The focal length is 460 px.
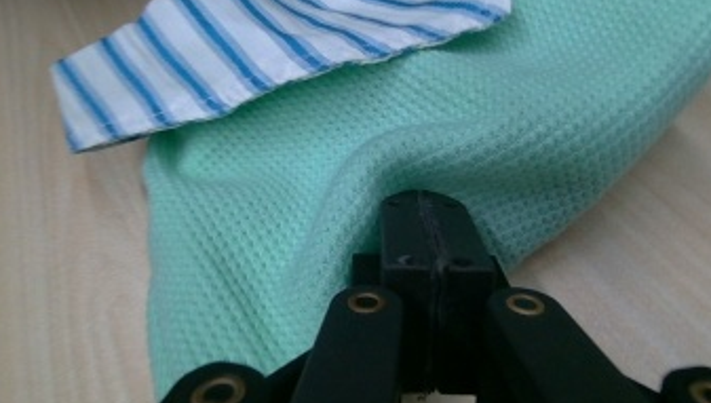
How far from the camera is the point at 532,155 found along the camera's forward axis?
0.346ft

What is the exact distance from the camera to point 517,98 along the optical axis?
11.0cm

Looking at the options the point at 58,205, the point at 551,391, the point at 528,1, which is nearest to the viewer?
the point at 551,391

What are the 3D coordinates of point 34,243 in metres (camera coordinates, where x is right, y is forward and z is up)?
(-0.106, 0.156, -0.014)

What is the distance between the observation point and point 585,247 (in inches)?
4.81

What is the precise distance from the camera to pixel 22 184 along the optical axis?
0.169 meters

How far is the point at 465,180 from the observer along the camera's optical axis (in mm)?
91

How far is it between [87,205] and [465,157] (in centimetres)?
13.3

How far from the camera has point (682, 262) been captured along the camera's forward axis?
0.116 metres

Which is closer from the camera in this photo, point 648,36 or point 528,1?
point 648,36

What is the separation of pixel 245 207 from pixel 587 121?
0.264ft

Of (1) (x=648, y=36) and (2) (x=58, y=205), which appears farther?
(2) (x=58, y=205)

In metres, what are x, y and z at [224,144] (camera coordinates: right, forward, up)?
(-0.032, 0.113, 0.014)

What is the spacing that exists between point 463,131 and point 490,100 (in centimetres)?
1.6

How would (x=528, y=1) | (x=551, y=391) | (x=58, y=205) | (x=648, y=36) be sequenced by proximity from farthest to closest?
(x=58, y=205)
(x=528, y=1)
(x=648, y=36)
(x=551, y=391)

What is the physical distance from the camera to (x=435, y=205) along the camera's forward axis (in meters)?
0.090

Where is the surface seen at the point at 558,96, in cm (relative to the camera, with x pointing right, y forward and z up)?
(4.9, 10.8, 2.5)

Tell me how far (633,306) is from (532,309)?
6.4 centimetres

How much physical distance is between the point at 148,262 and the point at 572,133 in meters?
0.126

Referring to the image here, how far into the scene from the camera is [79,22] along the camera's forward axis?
207mm

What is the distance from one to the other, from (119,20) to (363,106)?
0.489ft

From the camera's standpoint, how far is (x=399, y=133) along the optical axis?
0.092 m

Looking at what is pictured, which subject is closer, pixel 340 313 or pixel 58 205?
pixel 340 313
